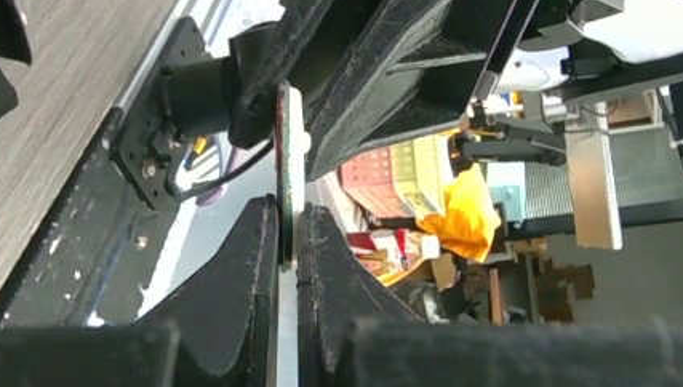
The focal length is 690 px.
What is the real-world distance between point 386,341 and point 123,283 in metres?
0.492

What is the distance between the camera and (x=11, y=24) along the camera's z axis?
14.84 inches

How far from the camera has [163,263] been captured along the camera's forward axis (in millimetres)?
551

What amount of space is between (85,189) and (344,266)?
0.411 m

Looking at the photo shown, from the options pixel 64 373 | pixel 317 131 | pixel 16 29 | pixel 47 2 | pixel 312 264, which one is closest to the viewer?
pixel 64 373

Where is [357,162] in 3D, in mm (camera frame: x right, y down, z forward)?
(23, -50, 1092)

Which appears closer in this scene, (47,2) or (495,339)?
(495,339)

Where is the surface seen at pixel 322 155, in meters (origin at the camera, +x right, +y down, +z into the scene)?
(-0.005, -0.009, 0.164)

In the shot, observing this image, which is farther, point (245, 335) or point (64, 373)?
point (245, 335)

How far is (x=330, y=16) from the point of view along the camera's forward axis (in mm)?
174

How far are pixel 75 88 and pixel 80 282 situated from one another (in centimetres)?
13.5

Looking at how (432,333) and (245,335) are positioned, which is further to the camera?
(245,335)

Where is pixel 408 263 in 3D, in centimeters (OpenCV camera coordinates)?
(9.2, 9.5, 98.9)

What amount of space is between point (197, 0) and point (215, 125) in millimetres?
179

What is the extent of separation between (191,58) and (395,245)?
0.455 metres

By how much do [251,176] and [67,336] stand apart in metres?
0.718

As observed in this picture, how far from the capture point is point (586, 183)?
3.842ft

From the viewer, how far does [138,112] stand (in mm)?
534

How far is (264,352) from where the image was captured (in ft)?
0.242

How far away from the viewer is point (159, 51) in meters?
0.593

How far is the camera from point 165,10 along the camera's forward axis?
615 mm

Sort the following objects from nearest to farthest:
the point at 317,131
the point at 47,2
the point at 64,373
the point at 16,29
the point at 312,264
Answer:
1. the point at 64,373
2. the point at 312,264
3. the point at 317,131
4. the point at 16,29
5. the point at 47,2

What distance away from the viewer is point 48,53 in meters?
0.449
